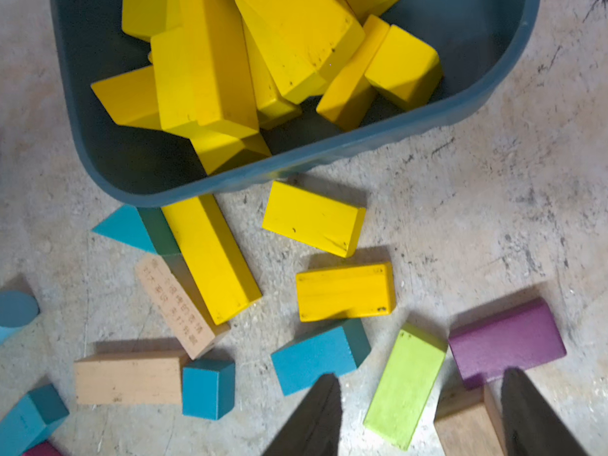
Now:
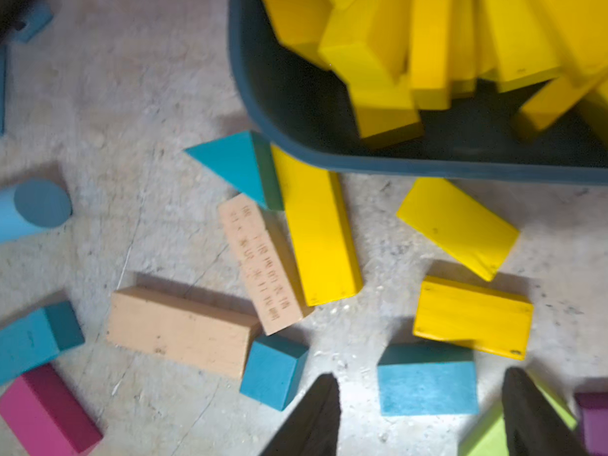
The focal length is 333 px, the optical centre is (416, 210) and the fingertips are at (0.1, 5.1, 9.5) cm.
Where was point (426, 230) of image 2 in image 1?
[287, 231]
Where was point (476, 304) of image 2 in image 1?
[340, 279]
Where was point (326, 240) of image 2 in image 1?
[217, 265]
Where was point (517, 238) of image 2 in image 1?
[365, 214]
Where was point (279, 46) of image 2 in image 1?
[122, 127]
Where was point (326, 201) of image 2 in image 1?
[210, 234]
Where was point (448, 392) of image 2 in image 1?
[329, 360]
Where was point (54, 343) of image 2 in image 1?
[41, 419]
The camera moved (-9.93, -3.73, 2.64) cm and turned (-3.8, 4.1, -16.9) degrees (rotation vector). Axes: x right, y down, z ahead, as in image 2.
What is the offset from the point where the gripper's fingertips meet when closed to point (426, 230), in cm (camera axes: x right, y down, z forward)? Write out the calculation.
In image 1: (287, 231)
Lens distortion: small
Without the rotation = (287, 231) rotated by (3.8, -4.1, 16.9) degrees = (262, 166)
Shift in x = 262 − 426 = -164 px
Pixels from centre = 262 − 416 = -154 px
Depth = (focal length × move right − pixels from centre × move ahead) / shift = (333 × (-9.93) − (-154) × 2.64) / (-164) = (-3306.69 − (-406.56)) / (-164) = -2900.13 / (-164) = 17.7 cm
Right of the camera = (x − centre x) × depth / focal length = (426 − 416) × 17.7 / 333 = 0.5 cm
Down from the camera = (y − centre y) × depth / focal length = (230 − 210) × 17.7 / 333 = 1.1 cm
From the fingertips = (right, down, depth) − fingertips = (0.5, 1.1, 17.7) − (0.1, 5.1, 9.5) = (0.4, -4.0, 8.2) cm
Between the fingers? no
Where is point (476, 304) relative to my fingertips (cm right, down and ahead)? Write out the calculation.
In image 1: (340, 279)
Lens distortion: small
Without the rotation = (340, 279) rotated by (3.8, -4.1, 16.9) degrees = (302, 229)
Shift in x = 302 − 476 = -174 px
Pixels from centre = 302 − 416 = -114 px
Depth = (focal length × move right − pixels from centre × move ahead) / shift = (333 × (-9.93) − (-114) × 2.64) / (-174) = (-3306.69 − (-300.96)) / (-174) = -3005.73 / (-174) = 17.3 cm
Right of the camera ≈ 3.1 cm
Down from the camera ≈ 4.6 cm
From the fingertips = (right, down, depth) − fingertips = (3.1, 4.6, 17.3) − (0.1, 5.1, 9.5) = (3.0, -0.5, 7.8) cm
Between the fingers? no
